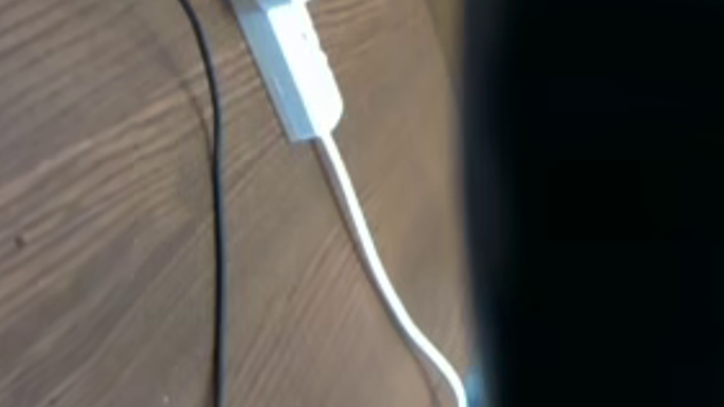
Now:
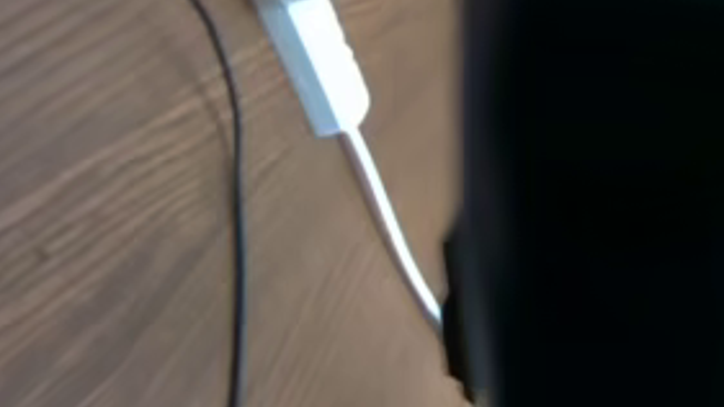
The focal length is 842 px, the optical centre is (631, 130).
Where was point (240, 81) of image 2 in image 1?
[220, 81]
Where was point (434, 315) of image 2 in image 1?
[401, 322]
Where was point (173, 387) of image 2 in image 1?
[145, 380]
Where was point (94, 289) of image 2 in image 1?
[69, 279]
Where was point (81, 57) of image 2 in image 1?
[63, 51]
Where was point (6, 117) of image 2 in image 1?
out of view
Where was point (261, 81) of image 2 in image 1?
[238, 83]
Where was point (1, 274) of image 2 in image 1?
out of view
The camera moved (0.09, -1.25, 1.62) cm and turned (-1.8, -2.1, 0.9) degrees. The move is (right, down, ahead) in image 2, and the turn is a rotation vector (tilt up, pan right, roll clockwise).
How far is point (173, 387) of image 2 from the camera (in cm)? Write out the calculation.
Match in image 1: (145, 380)
Lens distortion: small
With the camera's turn undone = (145, 380) rotated by (1.8, 2.1, -0.9) degrees = (193, 354)
Parallax in y = 354 - 387 = -33 px
Pixels from centre = 354 - 130 = 224 px
Depth = (focal length * move down - pixels from centre * move ahead) / parallax = (842 * (-1.25) - 224 * 1.62) / (-33) = (-1052.5 - 362.88) / (-33) = -1415.38 / (-33) = 42.9 cm
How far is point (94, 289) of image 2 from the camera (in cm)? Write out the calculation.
Match in image 1: (69, 279)
Lens distortion: small
With the camera's turn undone = (69, 279) rotated by (1.8, 2.1, -0.9) degrees = (117, 257)
Parallax in y = 257 - 289 = -32 px
Pixels from centre = 257 - 130 = 127 px
Depth = (focal length * move down - pixels from centre * move ahead) / parallax = (842 * (-1.25) - 127 * 1.62) / (-32) = (-1052.5 - 205.74) / (-32) = -1258.24 / (-32) = 39.3 cm
